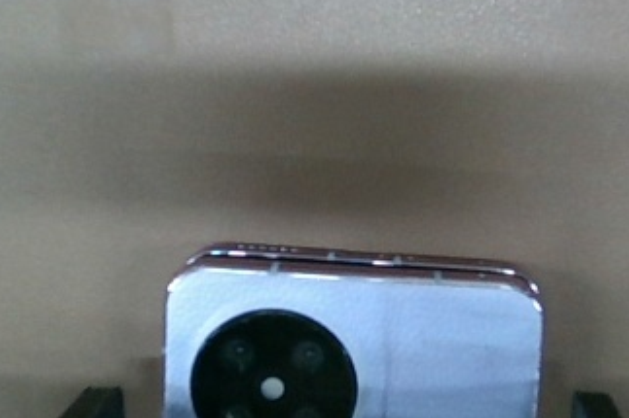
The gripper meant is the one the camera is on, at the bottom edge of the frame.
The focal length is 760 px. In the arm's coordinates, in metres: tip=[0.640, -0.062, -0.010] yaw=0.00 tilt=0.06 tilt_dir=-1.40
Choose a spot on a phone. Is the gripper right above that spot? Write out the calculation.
Phone: pixel (409, 405)
Where the gripper would land: (350, 408)
Gap right in the picture ≈ 0.012 m
Gap up in the picture ≈ 0.012 m
Picture right, in the arm's axes = (cos(yaw), sin(yaw)) = (cos(0.00), sin(0.00)) = (1.000, 0.000)
Picture up, in the arm's axes = (-sin(yaw), cos(yaw)) = (0.000, 1.000)
Move = gap right × picture right + gap up × picture up = 0.012 × (1.000, 0.000) + 0.012 × (0.000, 1.000) = (0.012, 0.012) m
Target = tip + move = (0.640, -0.062) + (0.012, 0.012) = (0.652, -0.050) m
Length of the move = √(0.012² + 0.012²) = 0.017 m
Lined up (within 0.02 m)? 0.017 < 0.02, so yes
